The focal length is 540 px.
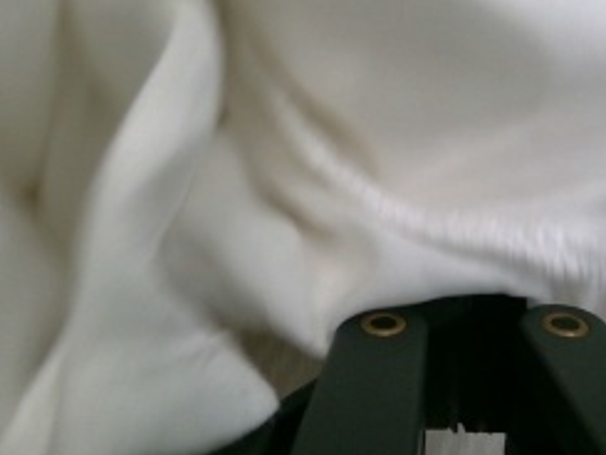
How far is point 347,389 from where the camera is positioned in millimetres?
63

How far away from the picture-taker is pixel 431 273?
0.086 meters

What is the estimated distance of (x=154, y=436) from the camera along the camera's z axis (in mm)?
59

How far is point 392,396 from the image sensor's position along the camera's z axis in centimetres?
6.2

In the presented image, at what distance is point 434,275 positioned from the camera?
86 millimetres

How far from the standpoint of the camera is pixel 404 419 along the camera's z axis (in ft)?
0.189

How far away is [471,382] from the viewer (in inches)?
3.27

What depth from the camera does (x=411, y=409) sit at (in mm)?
59
